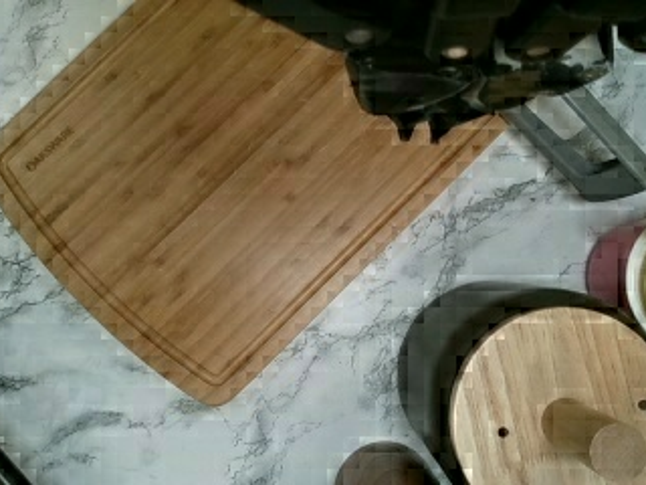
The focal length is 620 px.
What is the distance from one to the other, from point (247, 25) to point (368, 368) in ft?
1.028

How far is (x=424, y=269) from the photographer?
0.548m

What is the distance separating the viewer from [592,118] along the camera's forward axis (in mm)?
476

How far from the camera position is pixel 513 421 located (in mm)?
388

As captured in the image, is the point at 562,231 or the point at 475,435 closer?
the point at 475,435

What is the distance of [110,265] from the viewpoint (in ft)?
1.703

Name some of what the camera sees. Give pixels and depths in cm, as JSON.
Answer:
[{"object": "handle", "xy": [582, 142], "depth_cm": 55.7}]

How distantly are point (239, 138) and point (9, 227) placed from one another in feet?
0.685

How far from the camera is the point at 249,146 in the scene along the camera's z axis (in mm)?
526

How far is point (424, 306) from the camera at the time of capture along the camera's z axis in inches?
21.57

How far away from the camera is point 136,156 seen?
20.57 inches

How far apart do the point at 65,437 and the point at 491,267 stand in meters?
0.392

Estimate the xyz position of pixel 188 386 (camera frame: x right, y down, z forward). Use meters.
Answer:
(-0.113, 0.122, 0.525)

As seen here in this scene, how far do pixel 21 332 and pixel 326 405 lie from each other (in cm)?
26.6

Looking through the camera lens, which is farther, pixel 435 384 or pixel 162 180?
pixel 162 180

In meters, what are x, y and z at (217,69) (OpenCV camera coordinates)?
(-0.090, -0.147, 0.528)

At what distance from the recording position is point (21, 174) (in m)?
0.521

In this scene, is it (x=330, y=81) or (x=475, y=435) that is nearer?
(x=475, y=435)
